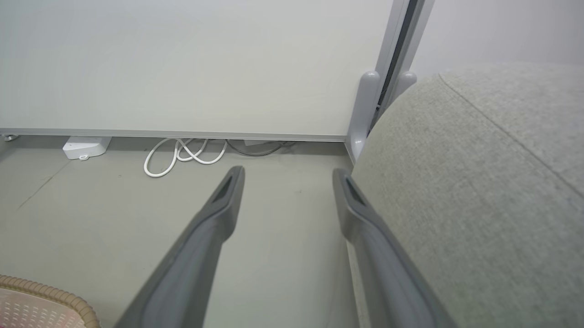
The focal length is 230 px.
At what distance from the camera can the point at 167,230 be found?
43.2 centimetres

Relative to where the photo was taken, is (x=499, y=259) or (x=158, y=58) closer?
(x=499, y=259)

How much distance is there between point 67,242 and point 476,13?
0.870 meters

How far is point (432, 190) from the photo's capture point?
5.63 inches

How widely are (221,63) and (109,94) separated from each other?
10.44 inches

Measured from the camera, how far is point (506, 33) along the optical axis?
0.407 m

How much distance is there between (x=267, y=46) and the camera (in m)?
0.421

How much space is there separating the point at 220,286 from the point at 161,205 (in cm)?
22.6

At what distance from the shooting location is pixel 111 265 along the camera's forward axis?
374 mm

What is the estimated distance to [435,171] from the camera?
0.477ft

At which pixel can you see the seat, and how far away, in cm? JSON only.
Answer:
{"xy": [479, 182], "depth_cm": 11.8}

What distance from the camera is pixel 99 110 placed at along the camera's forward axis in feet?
1.639

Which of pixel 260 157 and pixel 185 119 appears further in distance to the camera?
pixel 260 157

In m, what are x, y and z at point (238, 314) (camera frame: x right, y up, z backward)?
(-0.078, -0.230, -0.333)

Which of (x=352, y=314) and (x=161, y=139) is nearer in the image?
(x=352, y=314)

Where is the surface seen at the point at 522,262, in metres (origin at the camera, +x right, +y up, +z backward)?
(0.098, -0.042, -0.088)

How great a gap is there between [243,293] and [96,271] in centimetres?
25.3

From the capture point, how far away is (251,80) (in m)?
0.465
